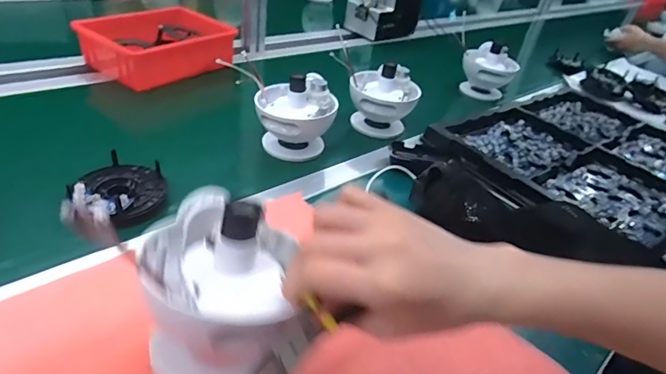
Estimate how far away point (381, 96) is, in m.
0.67
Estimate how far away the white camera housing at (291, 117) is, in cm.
63.2
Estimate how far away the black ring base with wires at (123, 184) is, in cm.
48.3
